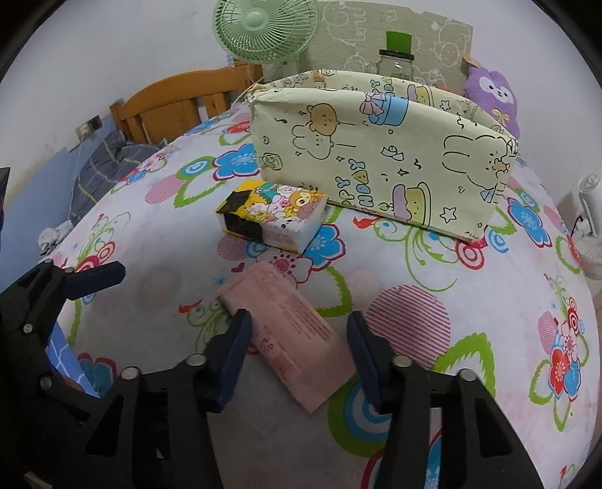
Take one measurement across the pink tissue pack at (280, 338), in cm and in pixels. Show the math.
True span ≈ 3.7 cm
Opposite edges: (261, 353), (316, 312)
Apparent span = √((316 - 261)² + (353 - 312)²) = 69 px
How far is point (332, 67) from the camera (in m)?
0.45
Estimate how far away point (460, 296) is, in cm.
13.0
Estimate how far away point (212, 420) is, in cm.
9.6
